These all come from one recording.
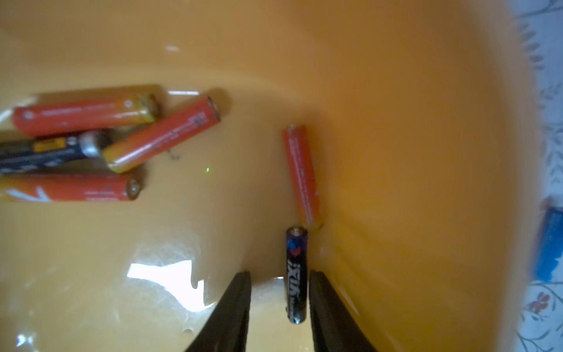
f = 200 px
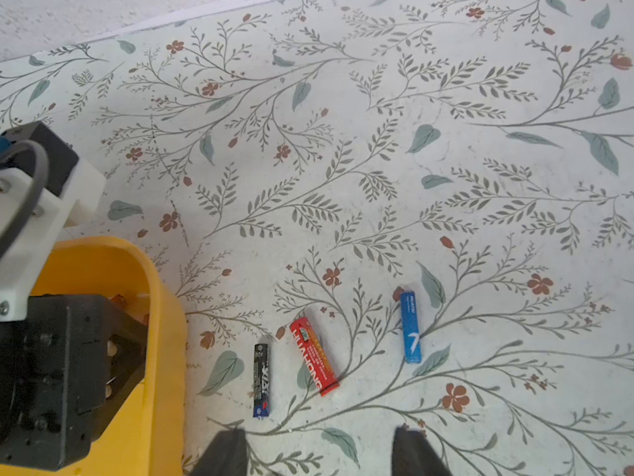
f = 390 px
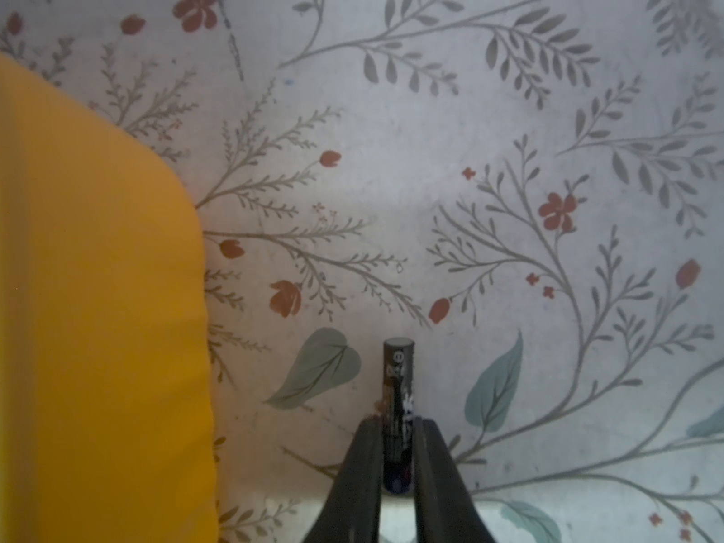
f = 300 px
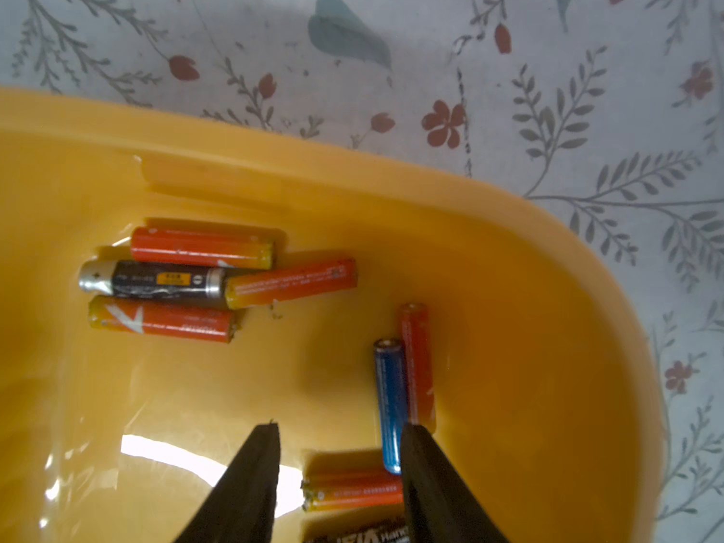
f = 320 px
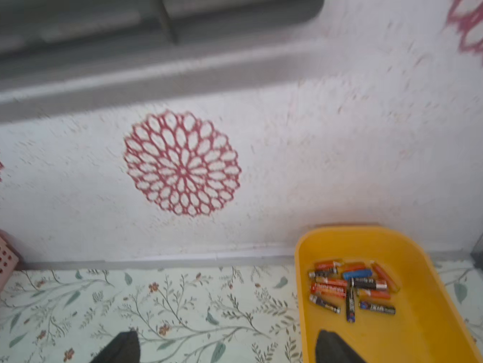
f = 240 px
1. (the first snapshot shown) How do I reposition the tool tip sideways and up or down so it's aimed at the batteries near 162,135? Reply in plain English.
Getting the TCP in line with the batteries near 162,135 takes 44 mm to the left and 66 mm up.
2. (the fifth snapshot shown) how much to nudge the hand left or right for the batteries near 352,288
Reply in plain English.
The left/right gap between the gripper fingers and the batteries near 352,288 measures 185 mm to the right.
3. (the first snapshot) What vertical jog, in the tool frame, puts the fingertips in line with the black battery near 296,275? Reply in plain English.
Relative to where the jaws point in the wrist view, the black battery near 296,275 is 9 mm up.
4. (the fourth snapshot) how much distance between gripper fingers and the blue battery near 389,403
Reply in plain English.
The separation between the fingertips and the blue battery near 389,403 measures 25 mm.
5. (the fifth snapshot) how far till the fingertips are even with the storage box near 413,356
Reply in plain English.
Ignoring sideways offset, the storage box near 413,356 is ahead of the fingertips along the tool axis by 128 mm.
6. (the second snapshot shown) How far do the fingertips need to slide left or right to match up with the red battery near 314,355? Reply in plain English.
The lateral shift required before the jaws line up with the red battery near 314,355 is 3 mm to the left.
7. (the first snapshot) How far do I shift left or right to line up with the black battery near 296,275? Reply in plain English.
The left-right offset of the black battery near 296,275 with respect to the end effector is 7 mm to the right.
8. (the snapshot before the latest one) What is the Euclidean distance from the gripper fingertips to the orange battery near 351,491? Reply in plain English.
From the fingertips, the distance to the orange battery near 351,491 comes to 33 mm.
